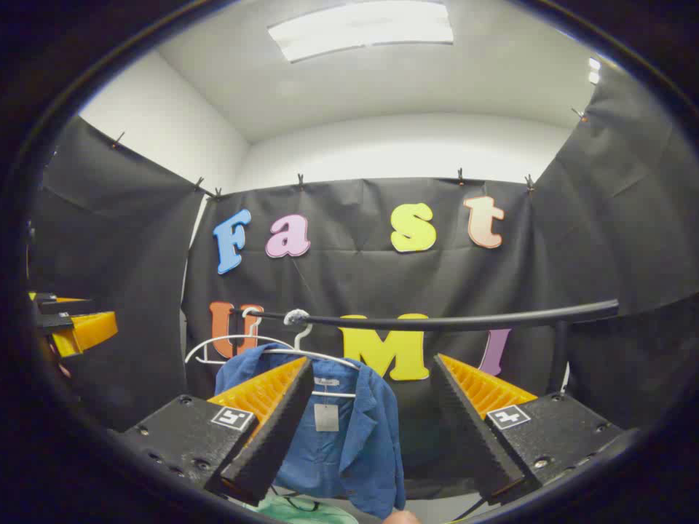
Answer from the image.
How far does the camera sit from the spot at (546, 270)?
Estimated at 74.1 cm.

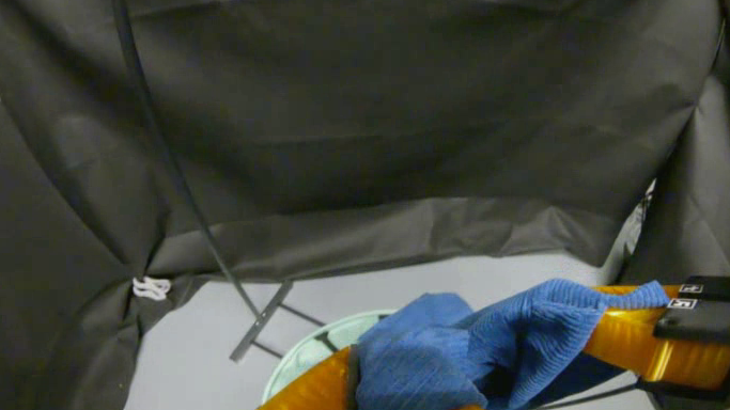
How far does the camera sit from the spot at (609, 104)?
Estimated at 60.1 cm.

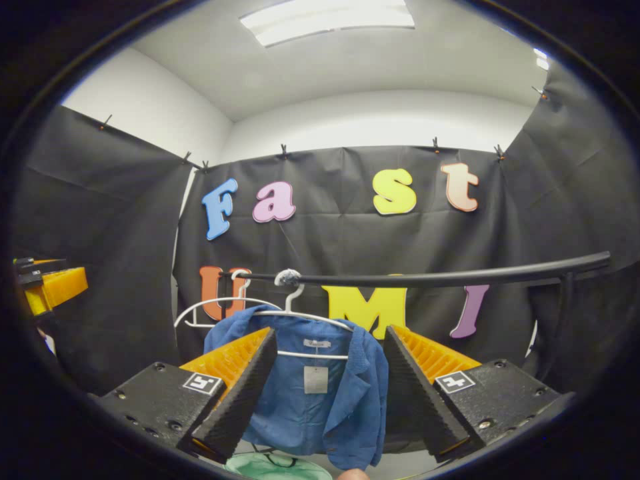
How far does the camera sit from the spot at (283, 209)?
Estimated at 95.1 cm.

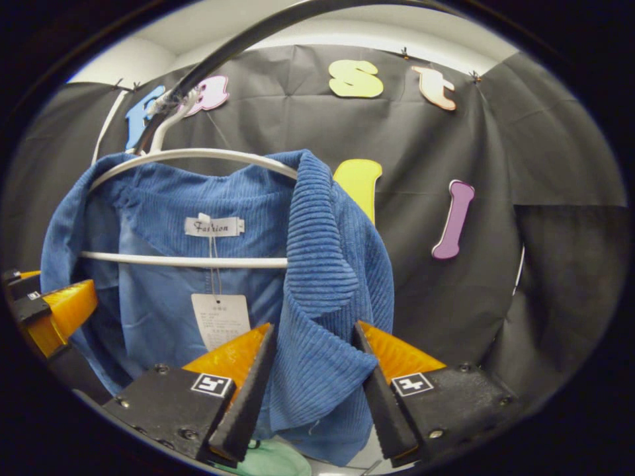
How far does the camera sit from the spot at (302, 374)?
Estimated at 9.3 cm.

